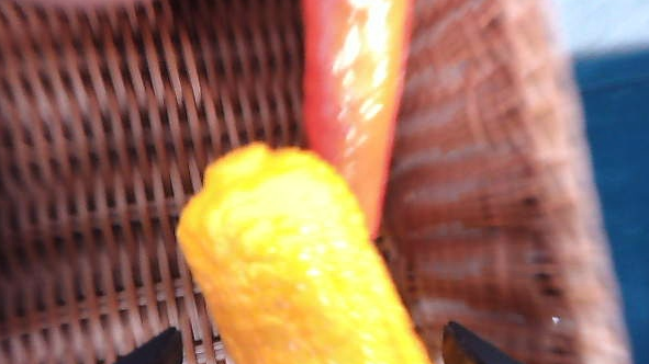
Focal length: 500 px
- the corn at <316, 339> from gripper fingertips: 11 millimetres
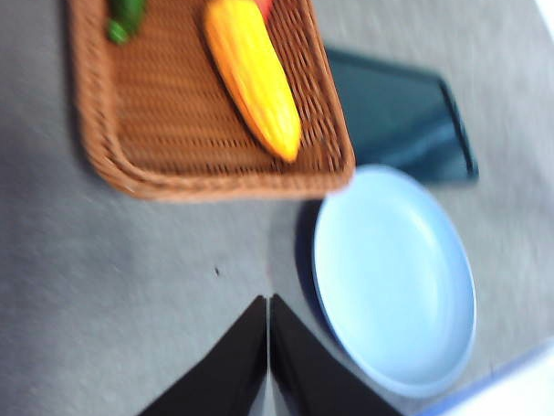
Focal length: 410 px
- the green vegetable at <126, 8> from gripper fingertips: 256 millimetres
